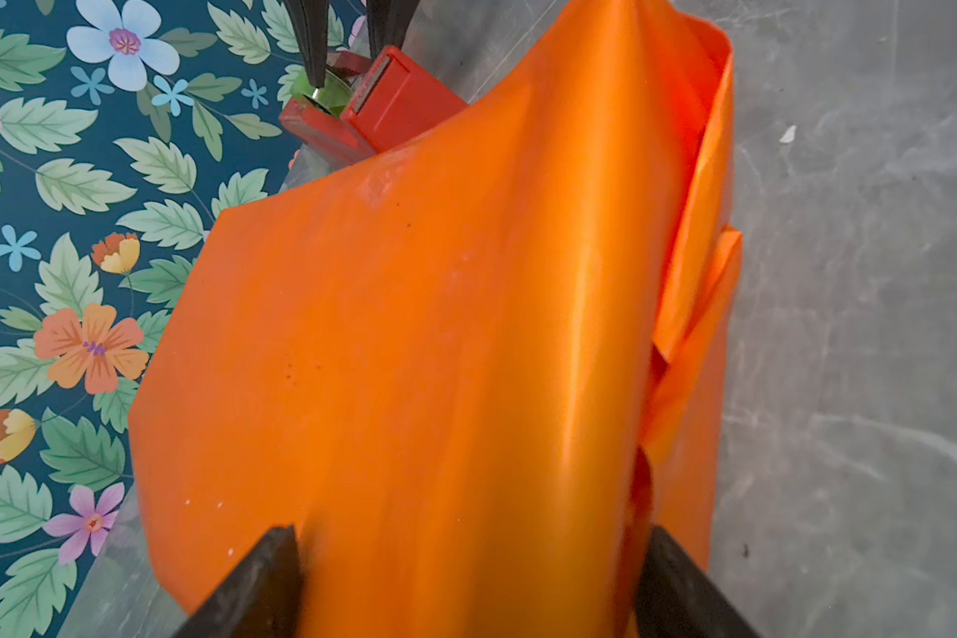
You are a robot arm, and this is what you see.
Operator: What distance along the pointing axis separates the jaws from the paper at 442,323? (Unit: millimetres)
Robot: 26 millimetres forward.
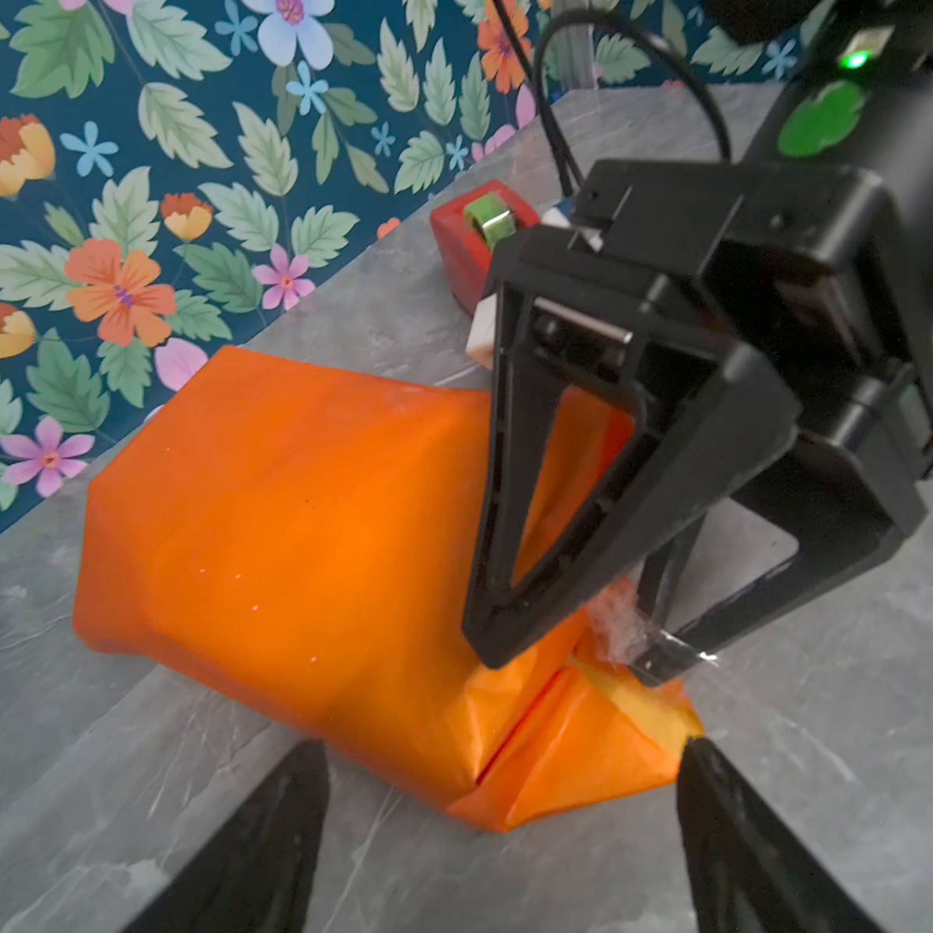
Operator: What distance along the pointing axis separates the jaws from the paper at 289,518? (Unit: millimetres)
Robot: 108 millimetres forward.
